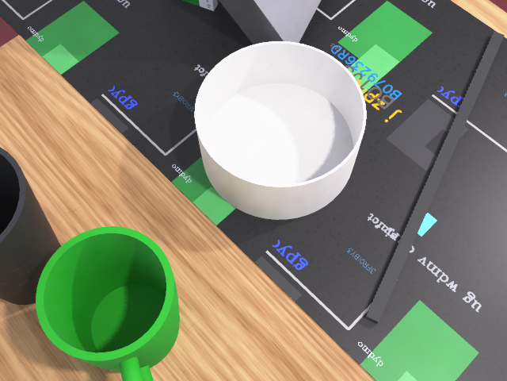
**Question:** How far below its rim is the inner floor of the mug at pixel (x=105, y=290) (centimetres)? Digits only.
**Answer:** 7.5

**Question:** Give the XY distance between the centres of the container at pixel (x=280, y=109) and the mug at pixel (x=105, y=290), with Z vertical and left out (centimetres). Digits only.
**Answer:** 15.8

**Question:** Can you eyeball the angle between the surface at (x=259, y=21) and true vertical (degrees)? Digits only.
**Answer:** 0

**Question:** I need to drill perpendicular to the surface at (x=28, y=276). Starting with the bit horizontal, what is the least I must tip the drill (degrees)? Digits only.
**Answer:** 6

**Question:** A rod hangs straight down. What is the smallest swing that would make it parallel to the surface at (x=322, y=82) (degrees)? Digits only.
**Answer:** 1

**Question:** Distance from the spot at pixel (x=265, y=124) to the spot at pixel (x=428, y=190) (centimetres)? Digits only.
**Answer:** 12.4

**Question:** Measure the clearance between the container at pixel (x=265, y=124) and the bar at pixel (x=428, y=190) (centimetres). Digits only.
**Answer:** 4.9

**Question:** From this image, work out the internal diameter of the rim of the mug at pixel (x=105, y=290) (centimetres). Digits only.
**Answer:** 6.4

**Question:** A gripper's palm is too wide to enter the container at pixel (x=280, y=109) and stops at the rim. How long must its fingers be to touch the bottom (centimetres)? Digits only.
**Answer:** 4.6

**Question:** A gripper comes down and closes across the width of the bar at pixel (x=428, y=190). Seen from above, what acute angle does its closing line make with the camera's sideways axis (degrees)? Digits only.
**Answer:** 29

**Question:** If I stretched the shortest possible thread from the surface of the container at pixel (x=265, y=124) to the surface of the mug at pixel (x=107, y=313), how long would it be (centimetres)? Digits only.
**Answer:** 6.8

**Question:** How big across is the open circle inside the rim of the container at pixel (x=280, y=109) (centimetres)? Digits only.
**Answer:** 10.8

